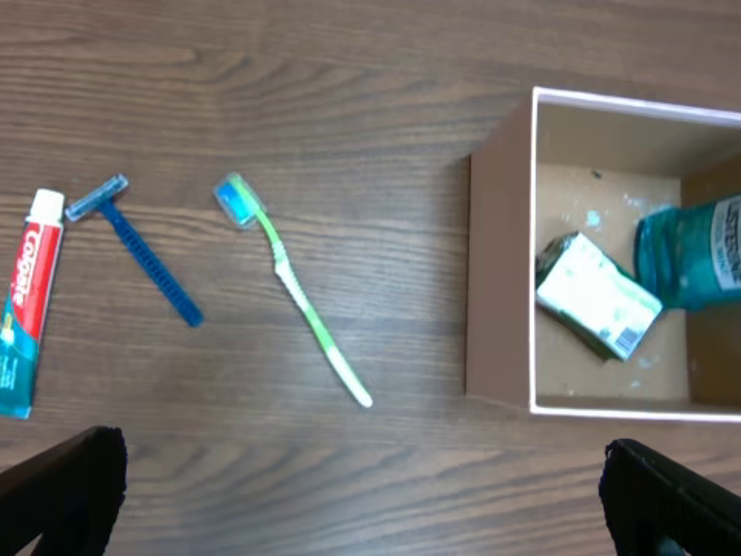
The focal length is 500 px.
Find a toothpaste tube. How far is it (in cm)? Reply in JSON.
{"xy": [8, 391], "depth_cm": 31.1}
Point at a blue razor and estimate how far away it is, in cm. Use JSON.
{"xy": [98, 200], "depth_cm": 33.1}
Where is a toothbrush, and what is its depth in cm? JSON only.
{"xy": [238, 200], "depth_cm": 34.8}
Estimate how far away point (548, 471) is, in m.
0.365
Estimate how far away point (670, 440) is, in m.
0.382
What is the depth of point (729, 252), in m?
0.313
